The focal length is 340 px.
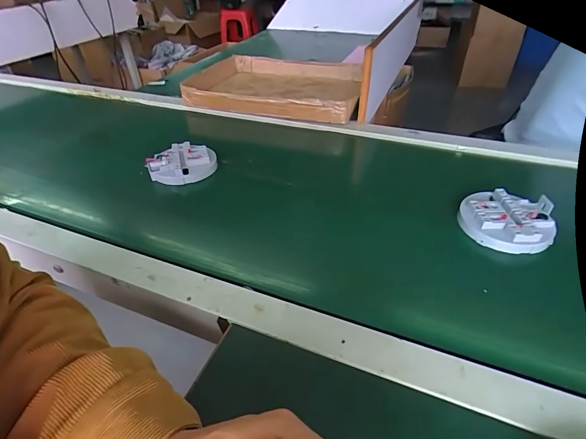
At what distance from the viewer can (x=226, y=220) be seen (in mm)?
608

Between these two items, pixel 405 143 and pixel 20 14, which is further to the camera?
pixel 20 14

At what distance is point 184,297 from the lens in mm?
349

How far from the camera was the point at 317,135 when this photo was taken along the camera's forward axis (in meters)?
0.674

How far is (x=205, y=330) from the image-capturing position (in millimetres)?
363

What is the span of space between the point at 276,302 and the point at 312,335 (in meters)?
0.051

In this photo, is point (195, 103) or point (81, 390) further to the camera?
point (195, 103)

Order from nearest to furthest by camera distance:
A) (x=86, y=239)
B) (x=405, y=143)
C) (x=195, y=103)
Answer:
1. (x=86, y=239)
2. (x=405, y=143)
3. (x=195, y=103)

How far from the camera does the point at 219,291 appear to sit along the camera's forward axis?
1.159 ft

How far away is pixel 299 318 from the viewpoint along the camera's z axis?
0.327 m

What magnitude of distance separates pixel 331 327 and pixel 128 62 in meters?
1.806

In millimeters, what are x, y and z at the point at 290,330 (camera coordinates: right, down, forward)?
(-2, 103, 316)

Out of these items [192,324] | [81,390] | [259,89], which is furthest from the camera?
[259,89]

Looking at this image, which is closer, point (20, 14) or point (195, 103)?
point (195, 103)

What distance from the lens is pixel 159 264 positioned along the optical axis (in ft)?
1.269

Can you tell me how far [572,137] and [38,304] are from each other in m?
0.900

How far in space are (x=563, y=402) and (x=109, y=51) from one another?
2.021 metres

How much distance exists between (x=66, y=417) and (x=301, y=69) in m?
0.840

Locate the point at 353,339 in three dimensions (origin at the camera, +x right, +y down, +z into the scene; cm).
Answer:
(5.4, 10.7, 30.8)

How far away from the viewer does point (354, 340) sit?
1.006 feet

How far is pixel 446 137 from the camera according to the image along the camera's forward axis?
23.79 inches

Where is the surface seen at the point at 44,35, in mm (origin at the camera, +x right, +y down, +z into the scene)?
(-884, -655, 1224)

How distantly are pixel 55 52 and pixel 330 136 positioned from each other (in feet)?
3.886
